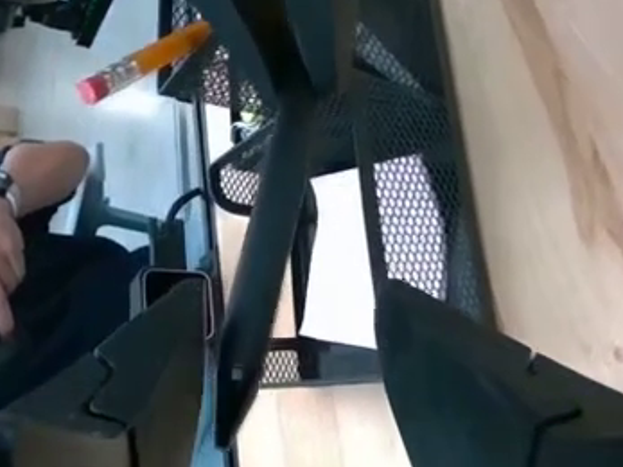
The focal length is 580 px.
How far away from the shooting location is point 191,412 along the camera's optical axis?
8.7 cm

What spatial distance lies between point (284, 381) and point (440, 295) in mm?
82

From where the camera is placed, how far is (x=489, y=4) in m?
0.218

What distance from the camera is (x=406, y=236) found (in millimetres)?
230

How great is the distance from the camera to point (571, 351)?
0.611 ft

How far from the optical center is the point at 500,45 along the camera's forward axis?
0.214 m

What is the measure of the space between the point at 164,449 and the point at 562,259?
15.3 cm

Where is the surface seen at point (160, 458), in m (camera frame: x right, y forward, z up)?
(-0.019, 0.070, -0.027)

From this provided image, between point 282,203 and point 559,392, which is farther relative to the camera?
point 282,203

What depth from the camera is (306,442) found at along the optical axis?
0.283 meters

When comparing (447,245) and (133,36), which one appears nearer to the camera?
(447,245)

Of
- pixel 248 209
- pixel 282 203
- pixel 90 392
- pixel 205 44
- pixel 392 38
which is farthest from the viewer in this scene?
pixel 248 209

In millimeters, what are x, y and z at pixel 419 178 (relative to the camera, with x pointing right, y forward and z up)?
(40, 227, 21)

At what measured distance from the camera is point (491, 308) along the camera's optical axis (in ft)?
0.682

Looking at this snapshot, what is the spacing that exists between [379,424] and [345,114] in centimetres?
12.8

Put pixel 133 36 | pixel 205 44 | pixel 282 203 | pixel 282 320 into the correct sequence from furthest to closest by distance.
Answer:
pixel 133 36 > pixel 282 320 > pixel 205 44 > pixel 282 203

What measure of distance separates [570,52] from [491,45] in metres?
0.031

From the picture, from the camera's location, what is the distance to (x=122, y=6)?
0.604 m

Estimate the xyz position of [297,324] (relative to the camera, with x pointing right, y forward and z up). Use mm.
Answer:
(-8, 280, -43)

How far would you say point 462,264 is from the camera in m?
0.213

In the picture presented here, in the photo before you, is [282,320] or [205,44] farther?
[282,320]

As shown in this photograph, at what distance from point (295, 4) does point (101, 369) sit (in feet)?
0.289

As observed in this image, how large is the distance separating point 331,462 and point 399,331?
192 mm
